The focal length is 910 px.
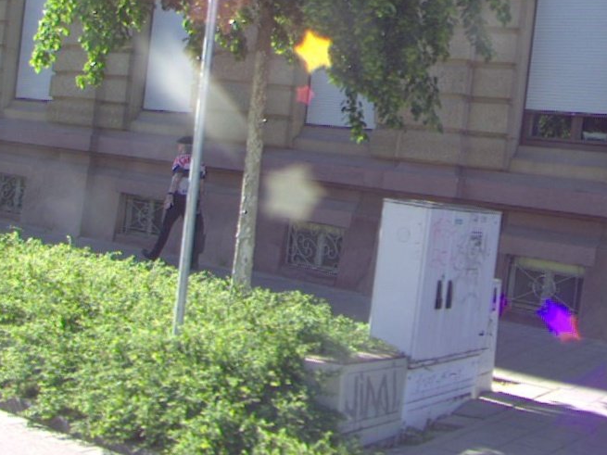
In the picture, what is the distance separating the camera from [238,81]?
1322cm

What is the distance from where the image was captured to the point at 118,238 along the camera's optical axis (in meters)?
14.7

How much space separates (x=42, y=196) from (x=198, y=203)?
4.23 meters

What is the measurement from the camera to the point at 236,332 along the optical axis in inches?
246

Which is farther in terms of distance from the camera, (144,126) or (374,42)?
(144,126)

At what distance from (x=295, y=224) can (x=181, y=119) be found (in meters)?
2.92

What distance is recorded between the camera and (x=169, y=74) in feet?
48.5

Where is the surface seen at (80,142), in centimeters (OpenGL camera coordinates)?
(-354, 133, -1512)

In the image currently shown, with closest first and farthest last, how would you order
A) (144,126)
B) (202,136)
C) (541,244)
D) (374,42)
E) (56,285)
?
(374,42), (56,285), (541,244), (202,136), (144,126)

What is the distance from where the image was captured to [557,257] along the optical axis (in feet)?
33.7

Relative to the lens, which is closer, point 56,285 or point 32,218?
point 56,285

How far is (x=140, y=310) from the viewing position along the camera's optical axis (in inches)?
271

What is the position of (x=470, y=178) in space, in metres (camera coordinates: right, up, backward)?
(2.05, 0.58, -11.05)

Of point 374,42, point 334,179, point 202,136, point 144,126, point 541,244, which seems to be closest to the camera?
point 374,42

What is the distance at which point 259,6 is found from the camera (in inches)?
344

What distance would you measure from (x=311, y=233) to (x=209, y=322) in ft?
19.5

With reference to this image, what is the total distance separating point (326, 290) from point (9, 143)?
7.45 m

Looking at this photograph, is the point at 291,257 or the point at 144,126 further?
the point at 144,126

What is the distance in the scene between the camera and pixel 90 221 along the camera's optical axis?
15.1 m

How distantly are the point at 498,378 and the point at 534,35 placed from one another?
4.81m

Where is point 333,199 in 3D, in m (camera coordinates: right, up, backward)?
(0.41, 0.36, -12.41)

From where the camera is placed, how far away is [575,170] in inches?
409

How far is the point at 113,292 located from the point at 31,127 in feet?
32.2
